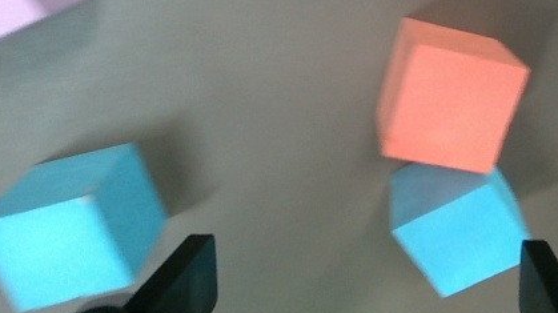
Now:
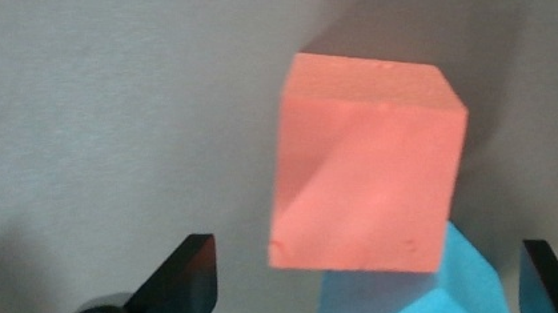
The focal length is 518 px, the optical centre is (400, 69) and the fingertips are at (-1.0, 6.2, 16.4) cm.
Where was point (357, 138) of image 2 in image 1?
[453, 76]
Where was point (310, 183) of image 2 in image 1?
[417, 101]
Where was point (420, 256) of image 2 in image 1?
[480, 161]
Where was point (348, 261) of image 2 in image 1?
[434, 158]
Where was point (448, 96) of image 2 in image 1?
[513, 58]
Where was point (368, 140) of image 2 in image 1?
[460, 78]
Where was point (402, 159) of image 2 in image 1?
[480, 94]
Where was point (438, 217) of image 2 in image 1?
[496, 136]
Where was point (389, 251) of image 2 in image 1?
[461, 154]
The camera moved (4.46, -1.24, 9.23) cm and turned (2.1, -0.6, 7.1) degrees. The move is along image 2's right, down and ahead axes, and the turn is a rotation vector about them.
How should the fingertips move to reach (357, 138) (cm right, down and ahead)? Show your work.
Match in image 1: (453, 76)
Lens distortion: small
With the camera's turn undone = (453, 76) rotated by (-2.1, 0.6, -7.1) degrees = (460, 88)
Disparity in x = 460 - 357 = 103 px
Pixels from centre = 460 - 400 = 60 px
Depth = (focal length × move right - pixels from centre × move ahead) / disparity = (518 × 4.46 - 60 × 9.23) / 103 = (2310.28 - 553.8) / 103 = 1756.48 / 103 = 17.1 cm
Right of the camera = (x - centre x) × depth / focal length = (357 - 400) × 17.1 / 518 = -1.4 cm
Down from the camera = (y - centre y) × depth / focal length = (138 - 69) × 17.1 / 518 = 2.3 cm
Offset = (right, down, depth) - fingertips = (-1.4, 2.3, 17.1) - (-1.0, 6.2, 16.4) = (-0.4, -3.9, 0.7) cm
Between the fingers? no
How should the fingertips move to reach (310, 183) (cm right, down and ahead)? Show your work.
Match in image 1: (417, 101)
Lens distortion: small
With the camera's turn undone = (417, 101) rotated by (-2.1, 0.6, -7.1) degrees = (427, 117)
Disparity in x = 427 - 310 = 117 px
Pixels from centre = 427 - 400 = 27 px
Depth = (focal length × move right - pixels from centre × move ahead) / disparity = (518 × 4.46 - 27 × 9.23) / 117 = (2310.28 - 249.21) / 117 = 2061.07 / 117 = 17.6 cm
Right of the camera = (x - centre x) × depth / focal length = (310 - 400) × 17.6 / 518 = -3.1 cm
Down from the camera = (y - centre y) × depth / focal length = (183 - 69) × 17.6 / 518 = 3.9 cm
Offset = (right, down, depth) - fingertips = (-3.1, 3.9, 17.6) - (-1.0, 6.2, 16.4) = (-2.1, -2.3, 1.2) cm
Between the fingers? no
